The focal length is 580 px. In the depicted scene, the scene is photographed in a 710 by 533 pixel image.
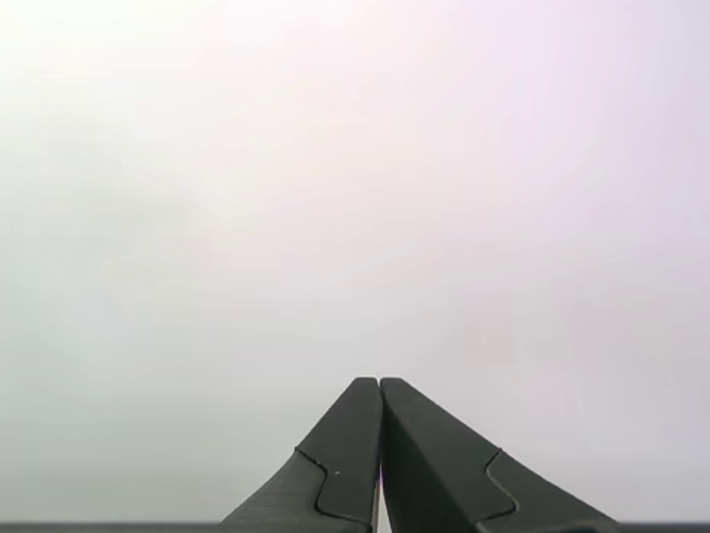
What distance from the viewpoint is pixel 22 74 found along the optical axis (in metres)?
0.809

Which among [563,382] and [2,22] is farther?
[563,382]

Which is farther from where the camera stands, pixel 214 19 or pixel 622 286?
pixel 622 286

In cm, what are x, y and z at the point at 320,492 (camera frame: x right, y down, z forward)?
(-0.4, 2.5, 6.2)

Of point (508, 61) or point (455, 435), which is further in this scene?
point (508, 61)

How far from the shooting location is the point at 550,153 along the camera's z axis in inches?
34.11

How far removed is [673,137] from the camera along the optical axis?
86.6cm

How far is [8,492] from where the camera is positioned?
968mm

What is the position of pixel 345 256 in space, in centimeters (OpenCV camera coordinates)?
(-1.5, -1.4, 89.5)

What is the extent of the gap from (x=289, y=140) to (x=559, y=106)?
38.8 centimetres

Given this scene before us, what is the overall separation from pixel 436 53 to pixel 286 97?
0.716ft

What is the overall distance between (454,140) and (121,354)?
616 millimetres

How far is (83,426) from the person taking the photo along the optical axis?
94.6cm

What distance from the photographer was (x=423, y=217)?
0.884m

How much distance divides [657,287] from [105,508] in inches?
39.34

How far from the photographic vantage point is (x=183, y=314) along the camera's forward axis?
0.907 metres

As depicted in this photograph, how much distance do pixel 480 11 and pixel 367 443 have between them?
847mm

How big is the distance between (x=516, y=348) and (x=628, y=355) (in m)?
0.183

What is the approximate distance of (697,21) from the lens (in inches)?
32.67

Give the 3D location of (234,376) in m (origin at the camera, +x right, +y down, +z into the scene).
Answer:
(-0.197, 0.180, 0.937)

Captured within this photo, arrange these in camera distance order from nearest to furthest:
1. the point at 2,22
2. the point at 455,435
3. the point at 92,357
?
1. the point at 455,435
2. the point at 2,22
3. the point at 92,357

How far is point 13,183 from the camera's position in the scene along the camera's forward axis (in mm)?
843

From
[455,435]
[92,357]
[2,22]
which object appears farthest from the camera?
[92,357]
